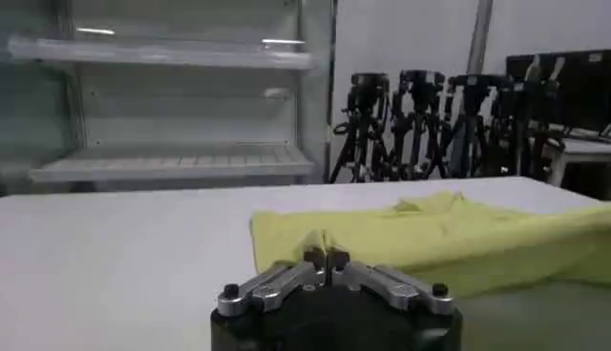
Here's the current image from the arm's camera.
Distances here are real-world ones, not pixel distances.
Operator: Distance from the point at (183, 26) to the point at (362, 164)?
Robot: Close to 94.6 centimetres.
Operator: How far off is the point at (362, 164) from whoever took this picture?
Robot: The depth is 130.1 centimetres.
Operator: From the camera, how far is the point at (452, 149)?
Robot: 162.3 centimetres.
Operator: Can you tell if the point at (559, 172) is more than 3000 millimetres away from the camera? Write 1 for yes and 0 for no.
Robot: 0
